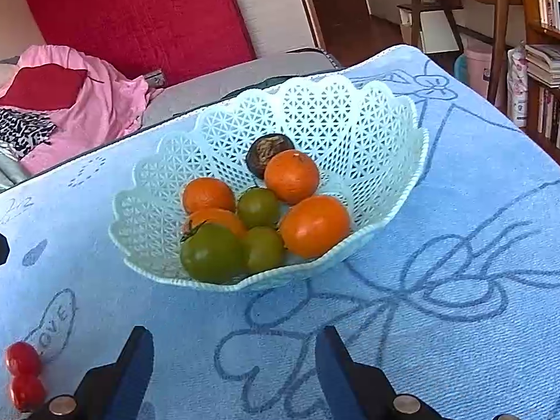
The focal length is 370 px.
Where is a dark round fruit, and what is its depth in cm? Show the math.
Location: (269, 144)
Endpoints: (249, 169), (284, 135)
Size in pixels = √((284 - 249)² + (169 - 135)²) = 49 px
Actual size ≈ 4.0 cm
Distance = focal length · actual size / size in pixels = 370 · 4.0 / 49 = 30.2 cm
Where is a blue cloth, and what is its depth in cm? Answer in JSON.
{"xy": [500, 294], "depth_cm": 15.4}
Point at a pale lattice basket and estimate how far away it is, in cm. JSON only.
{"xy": [365, 142], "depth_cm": 25.3}
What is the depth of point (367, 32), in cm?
351.4
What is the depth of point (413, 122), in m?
0.196
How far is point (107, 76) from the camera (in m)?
1.917
